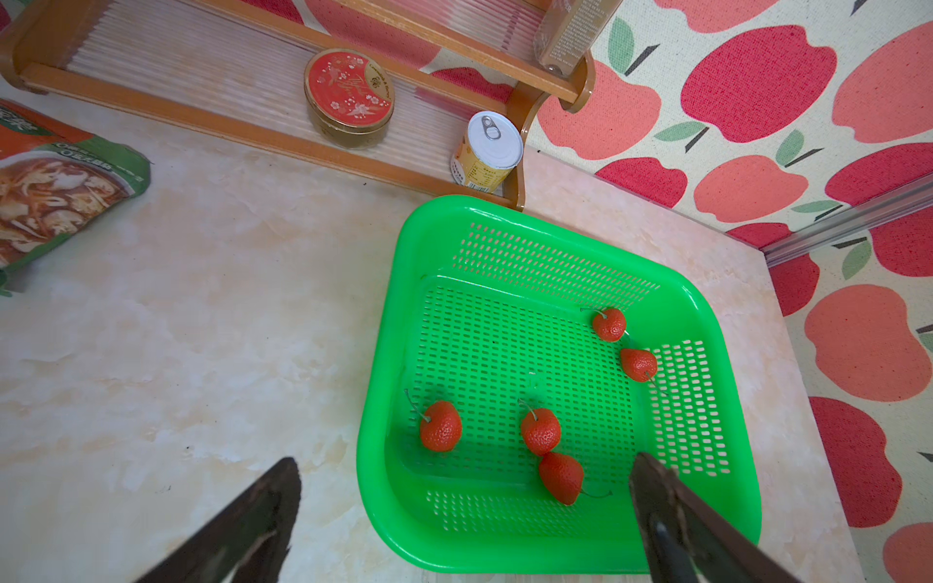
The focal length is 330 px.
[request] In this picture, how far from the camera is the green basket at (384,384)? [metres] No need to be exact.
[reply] 0.22 metres
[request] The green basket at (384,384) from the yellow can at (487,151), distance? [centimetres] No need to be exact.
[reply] 28 centimetres
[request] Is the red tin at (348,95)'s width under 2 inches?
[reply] Nope
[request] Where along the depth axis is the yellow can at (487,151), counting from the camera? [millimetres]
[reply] 384 millimetres
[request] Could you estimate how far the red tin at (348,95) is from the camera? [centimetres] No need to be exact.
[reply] 36 centimetres
